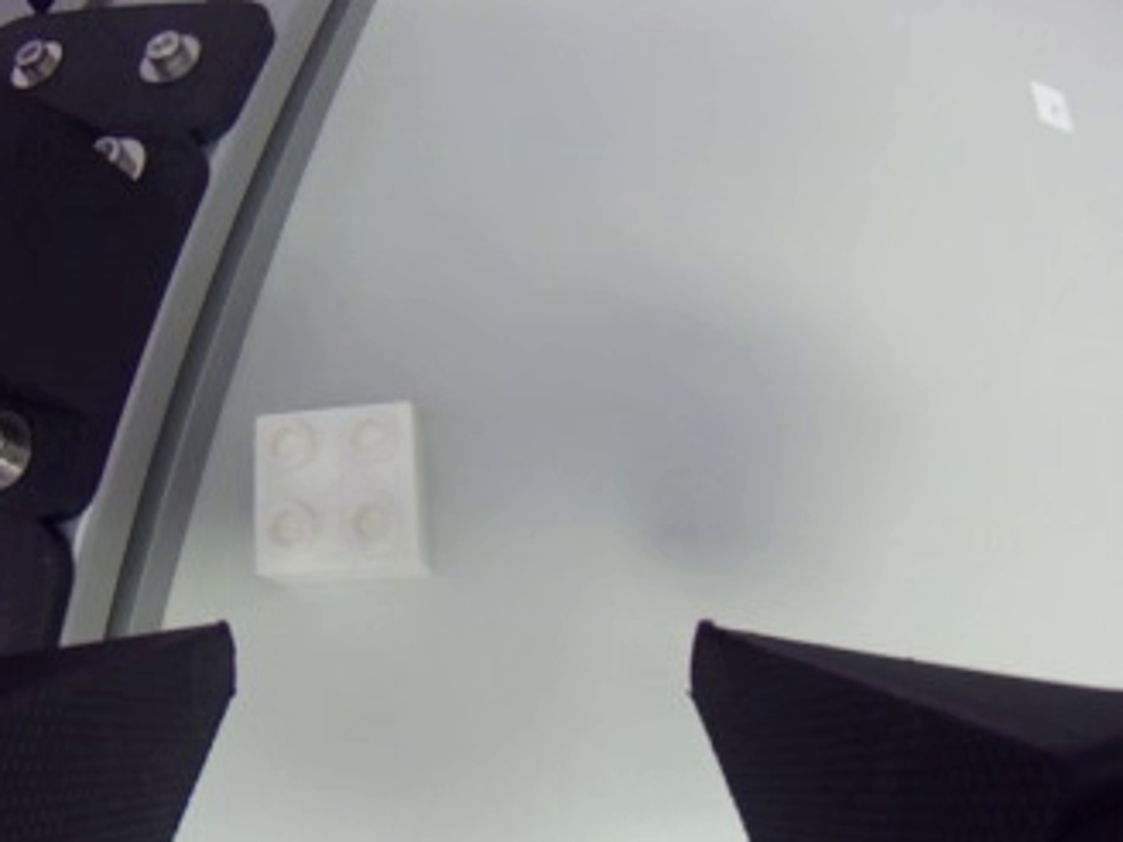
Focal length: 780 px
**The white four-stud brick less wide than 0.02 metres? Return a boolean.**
False

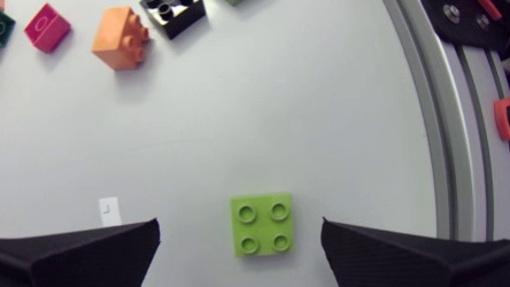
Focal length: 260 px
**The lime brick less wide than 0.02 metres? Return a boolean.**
False

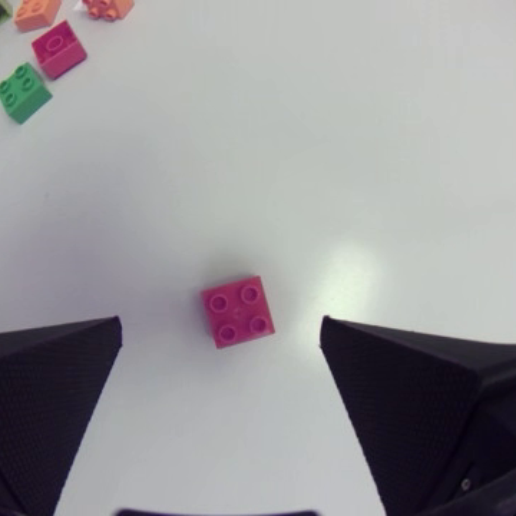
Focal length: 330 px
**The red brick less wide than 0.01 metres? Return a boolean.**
False

